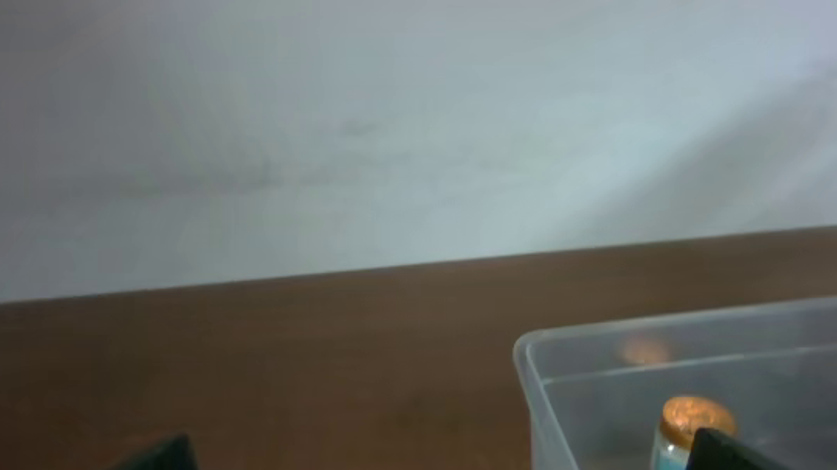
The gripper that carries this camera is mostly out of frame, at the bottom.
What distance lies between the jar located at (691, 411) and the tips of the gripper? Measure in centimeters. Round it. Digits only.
25
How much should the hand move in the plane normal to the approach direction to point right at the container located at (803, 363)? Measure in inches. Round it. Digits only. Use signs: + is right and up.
9, -5
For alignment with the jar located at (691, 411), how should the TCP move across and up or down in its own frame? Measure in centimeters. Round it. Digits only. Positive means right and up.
14, -12
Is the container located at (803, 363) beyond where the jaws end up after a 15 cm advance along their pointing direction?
yes
